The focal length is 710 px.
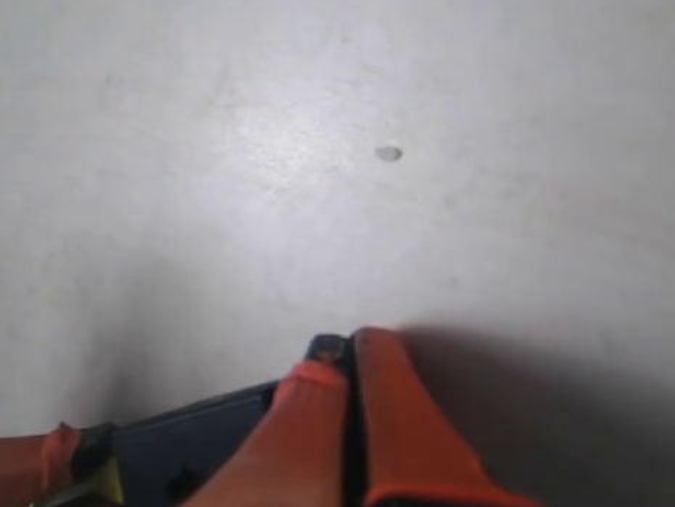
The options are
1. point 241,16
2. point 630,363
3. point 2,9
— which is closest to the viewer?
point 630,363

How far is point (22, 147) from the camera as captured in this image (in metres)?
0.211

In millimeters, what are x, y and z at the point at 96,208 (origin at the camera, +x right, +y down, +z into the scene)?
(-62, -12, 186)

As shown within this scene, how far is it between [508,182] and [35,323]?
0.525 ft

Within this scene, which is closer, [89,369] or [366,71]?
[366,71]

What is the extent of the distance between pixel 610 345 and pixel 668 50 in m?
0.040

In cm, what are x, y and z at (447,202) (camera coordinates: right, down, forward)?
(1.8, -0.8, 11.3)

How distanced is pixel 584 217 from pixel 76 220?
140 mm

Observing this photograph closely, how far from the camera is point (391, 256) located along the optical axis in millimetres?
123

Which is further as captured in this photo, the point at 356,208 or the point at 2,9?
the point at 2,9

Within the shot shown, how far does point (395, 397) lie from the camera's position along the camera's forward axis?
9.5 centimetres

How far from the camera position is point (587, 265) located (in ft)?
0.326

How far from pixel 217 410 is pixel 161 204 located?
5.9cm

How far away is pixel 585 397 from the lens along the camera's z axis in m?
0.102

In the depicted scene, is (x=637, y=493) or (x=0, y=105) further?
(x=0, y=105)

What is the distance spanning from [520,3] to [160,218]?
9.9cm

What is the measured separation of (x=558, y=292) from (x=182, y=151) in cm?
9.1

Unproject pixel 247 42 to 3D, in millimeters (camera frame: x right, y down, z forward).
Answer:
(-18, -42, 141)

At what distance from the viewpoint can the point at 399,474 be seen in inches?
3.07

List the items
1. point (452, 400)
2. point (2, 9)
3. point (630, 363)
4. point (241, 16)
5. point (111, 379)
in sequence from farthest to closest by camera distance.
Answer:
1. point (2, 9)
2. point (111, 379)
3. point (241, 16)
4. point (452, 400)
5. point (630, 363)

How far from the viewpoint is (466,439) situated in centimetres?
11.6

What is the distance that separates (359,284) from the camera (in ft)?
0.420

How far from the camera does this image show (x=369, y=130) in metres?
0.123
